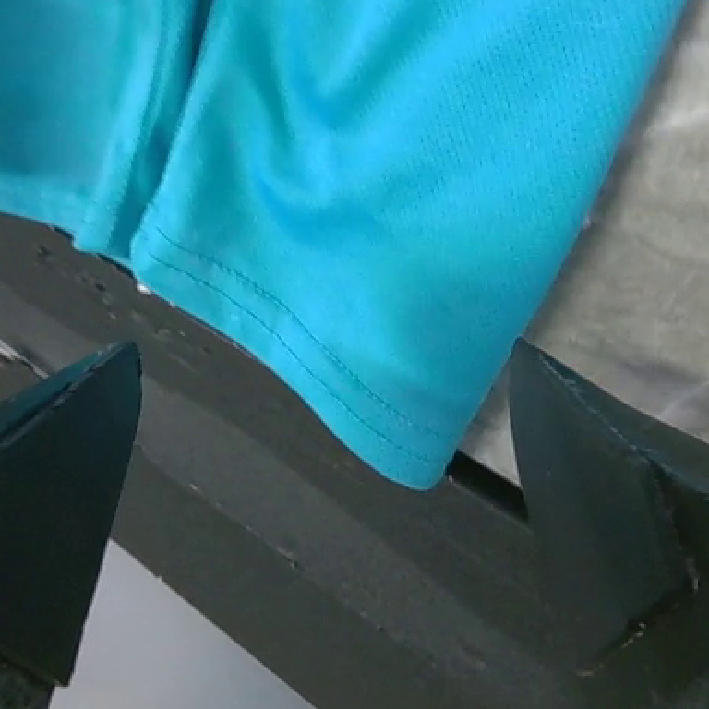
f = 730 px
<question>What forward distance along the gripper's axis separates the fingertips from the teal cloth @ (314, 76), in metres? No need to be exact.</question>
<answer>around 0.08m</answer>
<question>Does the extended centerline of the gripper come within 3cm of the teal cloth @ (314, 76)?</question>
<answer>yes</answer>
